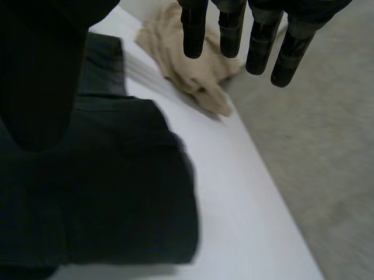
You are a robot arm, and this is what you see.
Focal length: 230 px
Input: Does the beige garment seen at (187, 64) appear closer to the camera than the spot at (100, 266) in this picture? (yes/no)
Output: No.
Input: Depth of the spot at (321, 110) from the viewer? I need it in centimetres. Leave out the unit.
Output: 63.1
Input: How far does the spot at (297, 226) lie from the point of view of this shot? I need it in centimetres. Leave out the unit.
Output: 57.7
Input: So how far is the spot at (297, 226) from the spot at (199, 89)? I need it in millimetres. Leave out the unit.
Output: 422
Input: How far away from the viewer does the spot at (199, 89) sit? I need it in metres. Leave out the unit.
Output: 0.527
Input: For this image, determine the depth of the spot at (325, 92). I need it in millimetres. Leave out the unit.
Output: 641
